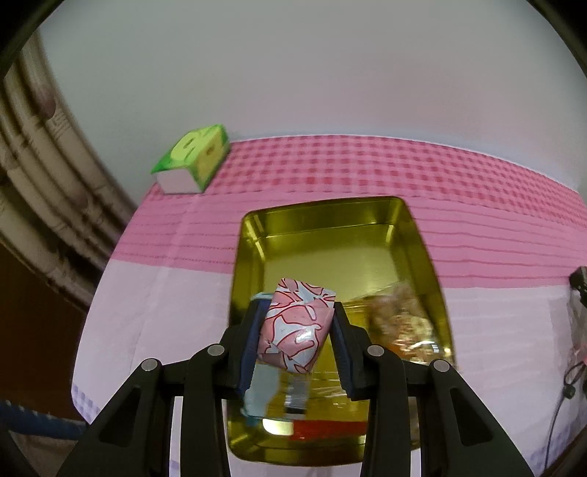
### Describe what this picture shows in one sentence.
A dark gripper holds a pink and white patterned item above a yellowish-green bin with several packages in it, on a table with a pink checked cover and a small green and yellow box behind the bin.

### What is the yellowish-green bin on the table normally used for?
Holding or storing things

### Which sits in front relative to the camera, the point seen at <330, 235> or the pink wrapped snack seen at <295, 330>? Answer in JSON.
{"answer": "pink wrapped snack"}

